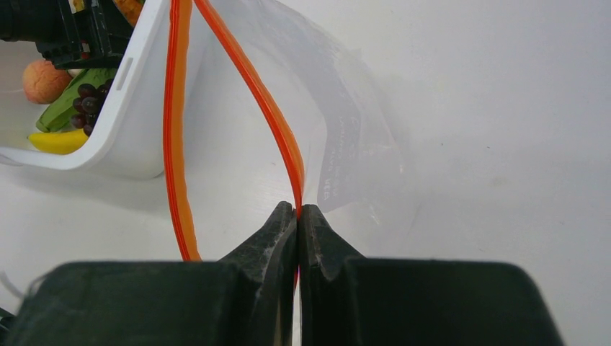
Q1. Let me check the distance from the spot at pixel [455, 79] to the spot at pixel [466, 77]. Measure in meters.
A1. 0.013 m

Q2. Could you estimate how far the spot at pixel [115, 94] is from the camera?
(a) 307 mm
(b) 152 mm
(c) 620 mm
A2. a

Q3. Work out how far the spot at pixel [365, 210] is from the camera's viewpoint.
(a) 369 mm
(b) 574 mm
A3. a

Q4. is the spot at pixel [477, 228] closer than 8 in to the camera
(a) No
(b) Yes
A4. a

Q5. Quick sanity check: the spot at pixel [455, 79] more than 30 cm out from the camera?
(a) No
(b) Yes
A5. b

